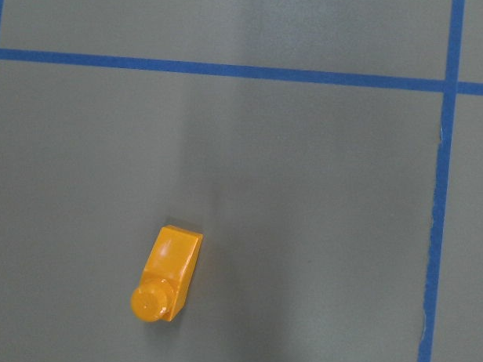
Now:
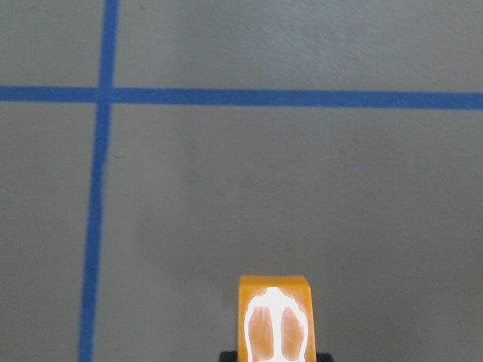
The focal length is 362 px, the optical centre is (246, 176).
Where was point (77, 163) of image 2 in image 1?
out of view
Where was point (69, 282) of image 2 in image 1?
out of view
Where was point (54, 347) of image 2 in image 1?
out of view
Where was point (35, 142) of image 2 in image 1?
out of view
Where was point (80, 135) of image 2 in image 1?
out of view
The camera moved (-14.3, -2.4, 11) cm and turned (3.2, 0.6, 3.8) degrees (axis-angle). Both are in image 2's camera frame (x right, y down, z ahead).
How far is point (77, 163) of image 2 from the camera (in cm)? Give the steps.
Match in image 1: out of view, so can't triangulate
Depth by eye ≈ 21.7 cm
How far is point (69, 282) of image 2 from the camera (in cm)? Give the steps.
Match in image 1: out of view, so can't triangulate
Depth by eye ≈ 21.1 cm
